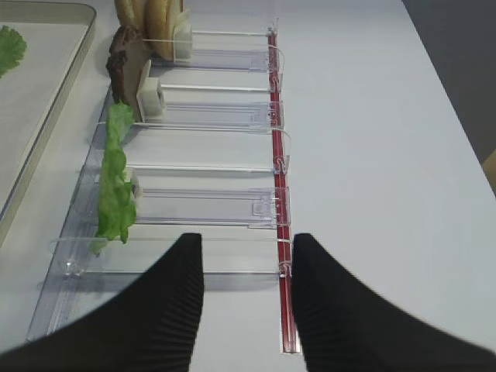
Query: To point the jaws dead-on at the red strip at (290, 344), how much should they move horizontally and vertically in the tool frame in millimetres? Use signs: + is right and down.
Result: (+30, +143)
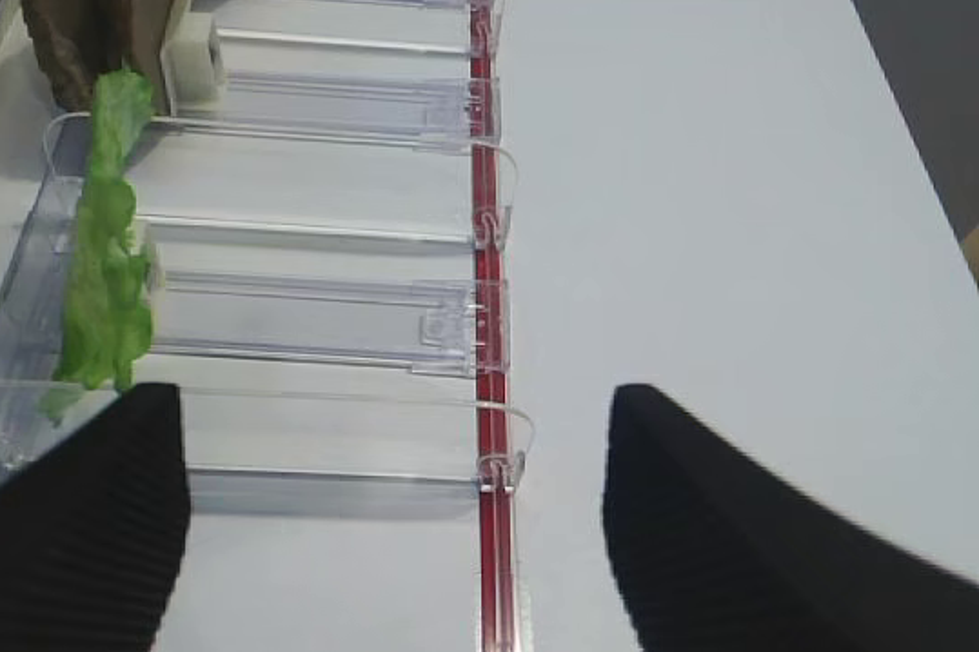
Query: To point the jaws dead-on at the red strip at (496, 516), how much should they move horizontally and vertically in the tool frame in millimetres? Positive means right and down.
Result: (+33, +125)
